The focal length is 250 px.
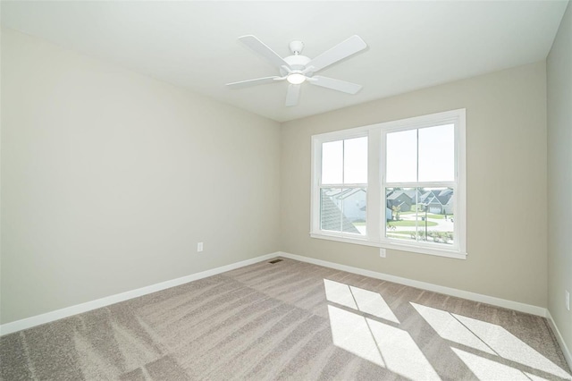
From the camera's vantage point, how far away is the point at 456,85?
3045 mm

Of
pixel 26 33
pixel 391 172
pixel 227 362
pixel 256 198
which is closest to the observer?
pixel 227 362

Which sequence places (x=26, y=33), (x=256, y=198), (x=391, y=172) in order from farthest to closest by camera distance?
(x=256, y=198) → (x=391, y=172) → (x=26, y=33)

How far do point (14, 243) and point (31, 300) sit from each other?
0.54 m

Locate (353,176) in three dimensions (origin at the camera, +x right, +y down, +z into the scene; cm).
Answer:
(108, -22, 403)

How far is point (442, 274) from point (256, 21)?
3.41 metres

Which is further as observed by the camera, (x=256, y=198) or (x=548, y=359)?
(x=256, y=198)

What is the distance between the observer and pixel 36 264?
228 cm

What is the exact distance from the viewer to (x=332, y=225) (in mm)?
4262

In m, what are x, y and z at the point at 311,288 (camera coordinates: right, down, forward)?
(0.33, 1.25, 3.21)

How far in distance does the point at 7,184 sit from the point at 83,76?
4.02ft

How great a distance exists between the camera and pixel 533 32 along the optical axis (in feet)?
7.04

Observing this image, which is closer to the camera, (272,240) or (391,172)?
(391,172)

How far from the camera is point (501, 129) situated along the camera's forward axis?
9.02ft

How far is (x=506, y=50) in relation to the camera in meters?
2.40

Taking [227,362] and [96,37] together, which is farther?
[96,37]

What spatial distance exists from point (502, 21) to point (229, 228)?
12.6 ft

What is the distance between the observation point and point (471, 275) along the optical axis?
2.91 m

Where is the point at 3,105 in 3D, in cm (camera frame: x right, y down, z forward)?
(-239, -71, 212)

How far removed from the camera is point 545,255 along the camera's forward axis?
8.25ft

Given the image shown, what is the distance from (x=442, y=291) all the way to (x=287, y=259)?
7.90 ft

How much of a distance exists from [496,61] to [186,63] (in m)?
3.26

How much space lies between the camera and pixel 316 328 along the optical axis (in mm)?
2262
